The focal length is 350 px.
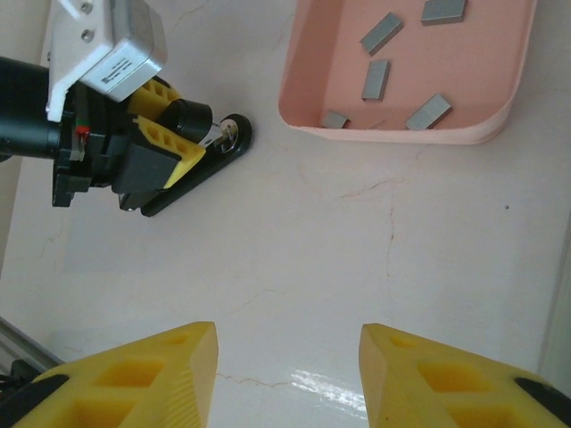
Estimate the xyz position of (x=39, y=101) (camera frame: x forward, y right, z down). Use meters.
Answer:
(0.197, -0.138, -0.064)

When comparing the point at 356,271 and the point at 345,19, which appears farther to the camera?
the point at 345,19

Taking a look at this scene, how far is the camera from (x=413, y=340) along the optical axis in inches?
3.11

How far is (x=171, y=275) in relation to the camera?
329 mm

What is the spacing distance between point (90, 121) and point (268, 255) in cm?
14.6

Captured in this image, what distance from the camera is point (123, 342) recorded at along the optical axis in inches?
14.22

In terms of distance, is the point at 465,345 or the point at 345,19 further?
the point at 345,19

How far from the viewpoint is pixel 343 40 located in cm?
24.9

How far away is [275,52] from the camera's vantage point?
289 millimetres

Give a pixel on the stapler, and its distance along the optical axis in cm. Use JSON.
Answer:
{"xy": [214, 157], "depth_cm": 29.4}

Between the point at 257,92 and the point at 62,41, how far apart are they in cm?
14.8

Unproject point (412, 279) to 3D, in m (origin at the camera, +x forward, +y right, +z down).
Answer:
(0.202, 0.075, 0.038)

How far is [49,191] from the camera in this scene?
52.3cm

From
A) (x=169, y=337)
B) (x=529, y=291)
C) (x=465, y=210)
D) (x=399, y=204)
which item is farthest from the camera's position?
(x=399, y=204)

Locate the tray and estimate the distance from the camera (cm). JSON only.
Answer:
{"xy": [401, 135], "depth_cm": 18.5}

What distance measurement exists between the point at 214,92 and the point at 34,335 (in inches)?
17.10

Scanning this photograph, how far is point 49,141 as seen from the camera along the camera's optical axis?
20.5 centimetres

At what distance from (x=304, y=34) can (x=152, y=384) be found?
227 millimetres

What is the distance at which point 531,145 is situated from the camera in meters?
0.177
